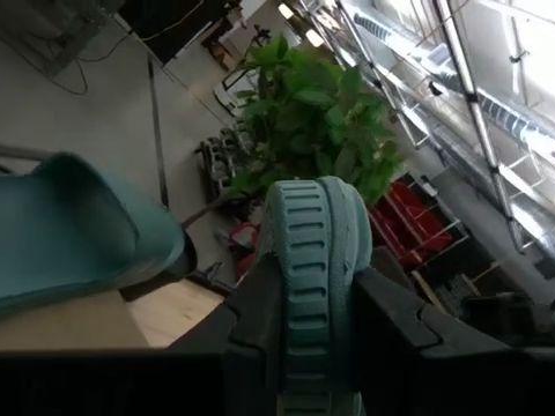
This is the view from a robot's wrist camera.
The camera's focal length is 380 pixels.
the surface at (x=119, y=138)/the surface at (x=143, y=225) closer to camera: the surface at (x=143, y=225)
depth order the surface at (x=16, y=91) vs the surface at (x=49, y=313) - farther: the surface at (x=16, y=91)
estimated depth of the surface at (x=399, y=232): 4.5 m
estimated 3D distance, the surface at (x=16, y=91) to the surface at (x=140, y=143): 0.9 m
